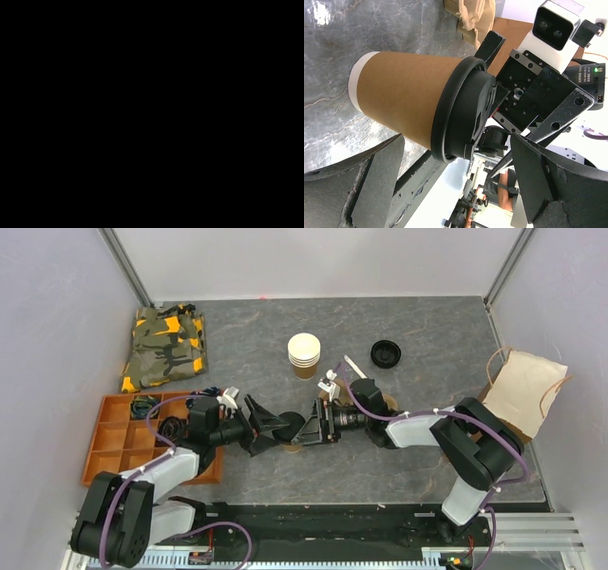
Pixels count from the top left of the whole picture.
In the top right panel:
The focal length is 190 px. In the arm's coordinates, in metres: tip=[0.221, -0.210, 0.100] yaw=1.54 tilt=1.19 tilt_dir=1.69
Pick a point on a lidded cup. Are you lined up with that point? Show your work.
Lidded cup: pixel (404, 95)
Going straight down, the gripper lands at: (362, 108)
Offset right in the image ≈ -0.007 m, after correcting for the viewing angle (in raw pixels, the point is right of the landing spot)
Offset up in the image ≈ 0.037 m
Image right, in the arm's axes = (cos(yaw), sin(yaw)) = (cos(1.54), sin(1.54)) = (0.031, 1.000)
Image up, in the arm's axes = (-sin(yaw), cos(yaw)) = (-1.000, 0.031)
Move = offset right * image right + offset up * image up = -0.007 * (0.031, 1.000) + 0.037 * (-1.000, 0.031) = (-0.037, -0.006) m
Goal = tip + move = (0.221, -0.210) + (-0.037, -0.006) = (0.184, -0.216) m
Distance to move = sqrt((-0.037)^2 + (-0.006)^2) = 0.037 m
Lined up (within 0.02 m)? 0.037 >= 0.02, so no
